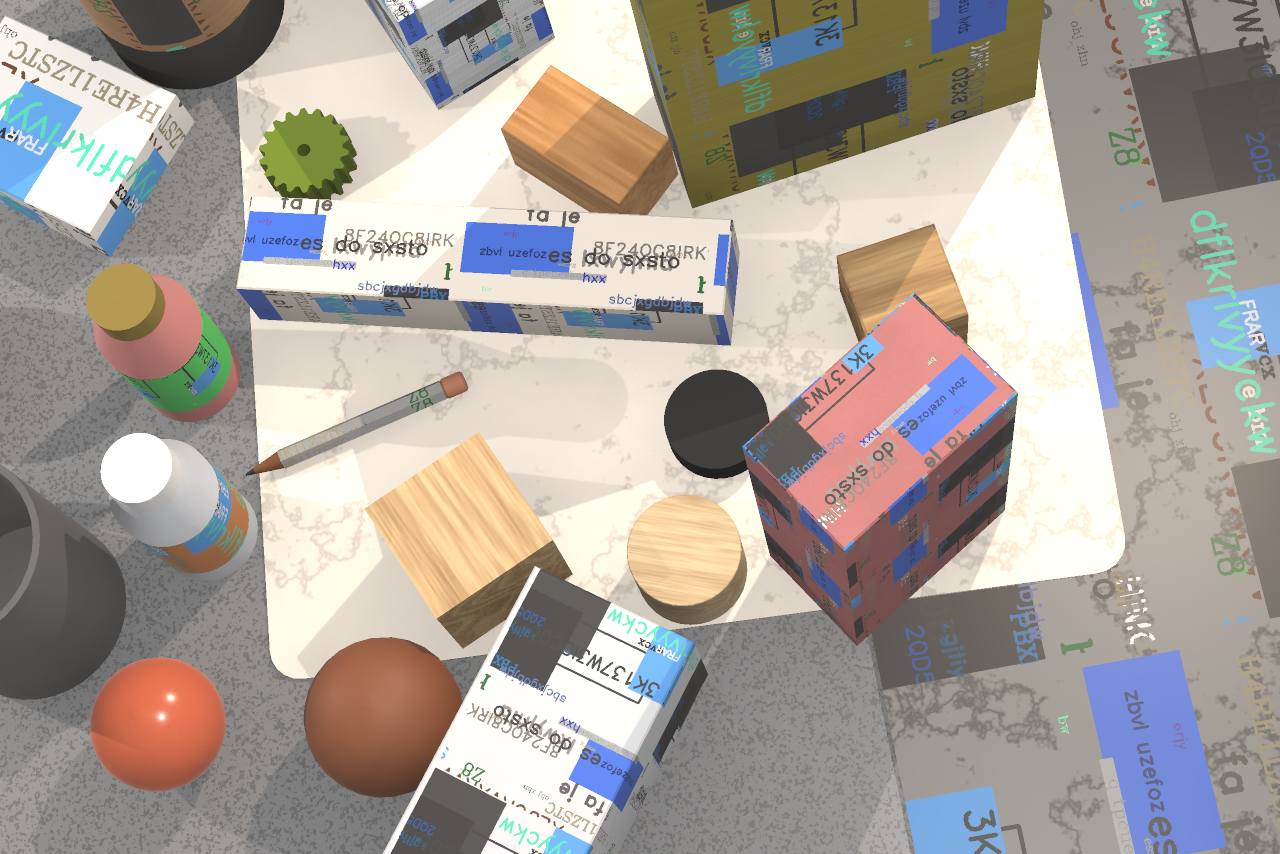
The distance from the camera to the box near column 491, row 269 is 102.3 cm.
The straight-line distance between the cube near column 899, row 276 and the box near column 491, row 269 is 17.8 cm.
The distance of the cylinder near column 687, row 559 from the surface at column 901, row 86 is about 22.6 cm.
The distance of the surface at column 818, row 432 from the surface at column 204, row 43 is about 39.0 cm.
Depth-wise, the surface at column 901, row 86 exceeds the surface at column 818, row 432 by 15.3 cm.
